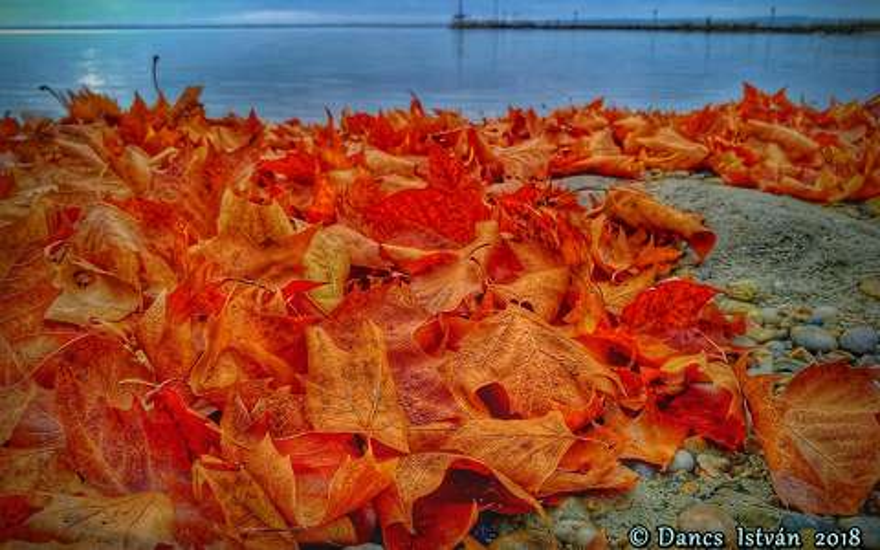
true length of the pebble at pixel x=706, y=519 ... 4.3 centimeters.
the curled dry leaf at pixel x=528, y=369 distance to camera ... 74.6 centimeters.
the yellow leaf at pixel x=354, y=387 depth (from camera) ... 70.2 centimeters.
